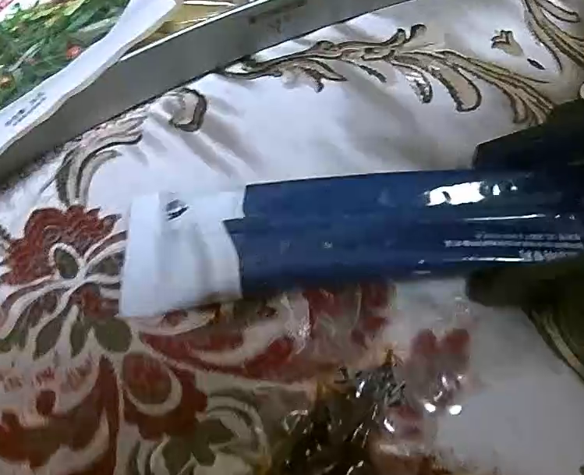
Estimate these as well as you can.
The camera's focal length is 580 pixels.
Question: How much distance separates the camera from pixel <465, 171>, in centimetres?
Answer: Maybe 18 centimetres.

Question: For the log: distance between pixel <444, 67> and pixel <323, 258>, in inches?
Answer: Around 4 inches.

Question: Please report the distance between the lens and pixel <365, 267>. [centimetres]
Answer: 17 centimetres or so.

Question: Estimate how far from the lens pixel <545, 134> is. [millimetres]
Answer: That's 164 millimetres.

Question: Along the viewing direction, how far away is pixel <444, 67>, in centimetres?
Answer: I'd estimate 22 centimetres.

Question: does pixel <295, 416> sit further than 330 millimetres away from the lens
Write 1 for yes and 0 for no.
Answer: 0

